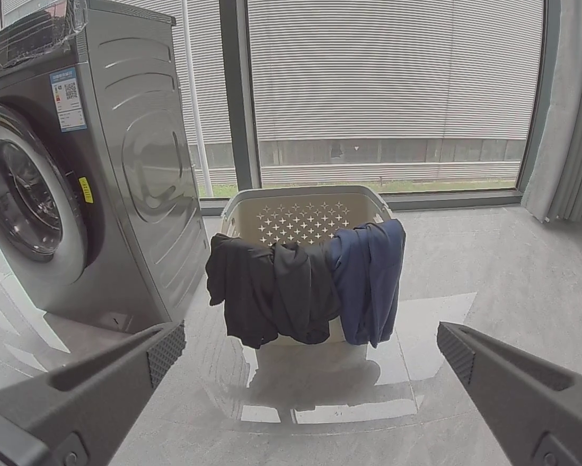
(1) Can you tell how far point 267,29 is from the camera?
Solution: 918 mm
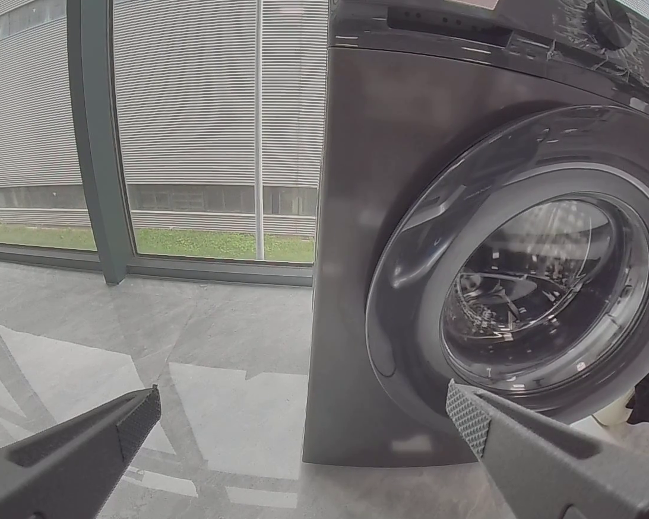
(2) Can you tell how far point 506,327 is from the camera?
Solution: 473 mm
